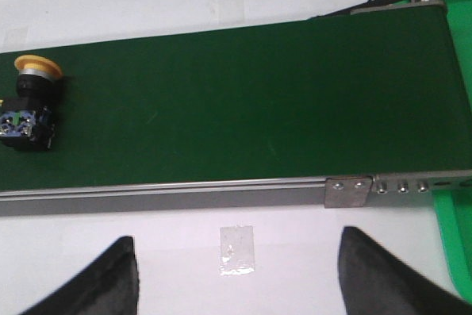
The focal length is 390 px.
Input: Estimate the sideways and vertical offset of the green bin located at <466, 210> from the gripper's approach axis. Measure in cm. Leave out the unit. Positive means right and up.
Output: [18.9, -8.8]
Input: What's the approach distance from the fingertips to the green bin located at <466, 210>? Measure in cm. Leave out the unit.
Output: 19.3
